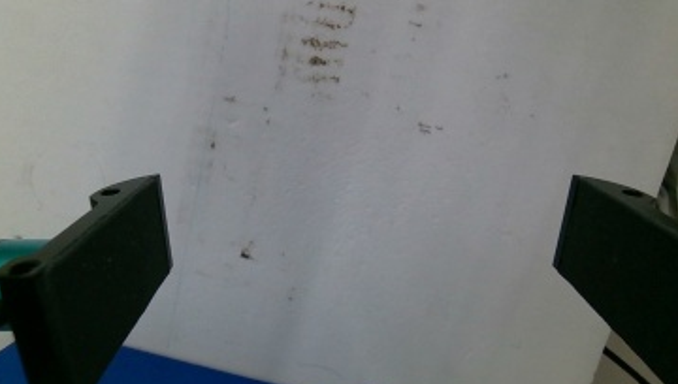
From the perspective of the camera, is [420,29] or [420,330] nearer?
[420,29]

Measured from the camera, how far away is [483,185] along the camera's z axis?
272 mm

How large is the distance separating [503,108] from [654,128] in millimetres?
100

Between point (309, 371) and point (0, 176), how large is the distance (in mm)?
247

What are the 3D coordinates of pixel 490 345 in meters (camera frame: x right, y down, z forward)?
(0.105, 0.107, 0.289)

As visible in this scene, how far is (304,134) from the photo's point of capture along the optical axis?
0.263 m

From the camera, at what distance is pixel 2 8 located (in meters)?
0.247

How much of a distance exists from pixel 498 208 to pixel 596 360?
0.435 ft

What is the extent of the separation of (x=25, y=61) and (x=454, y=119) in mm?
279

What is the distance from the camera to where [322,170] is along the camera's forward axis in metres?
0.267

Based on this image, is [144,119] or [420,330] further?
[420,330]

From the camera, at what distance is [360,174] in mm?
268

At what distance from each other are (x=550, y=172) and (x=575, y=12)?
102 mm

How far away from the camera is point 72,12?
9.77 inches

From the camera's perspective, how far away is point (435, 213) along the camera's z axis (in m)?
0.274

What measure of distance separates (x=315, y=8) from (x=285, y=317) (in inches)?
8.04

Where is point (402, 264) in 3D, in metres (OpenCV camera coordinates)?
(0.042, 0.049, 0.278)

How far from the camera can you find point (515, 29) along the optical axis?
0.845ft

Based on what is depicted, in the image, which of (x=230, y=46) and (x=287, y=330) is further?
(x=287, y=330)

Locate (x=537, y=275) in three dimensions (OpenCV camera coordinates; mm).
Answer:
(135, 57, 282)

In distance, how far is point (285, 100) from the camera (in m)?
0.260
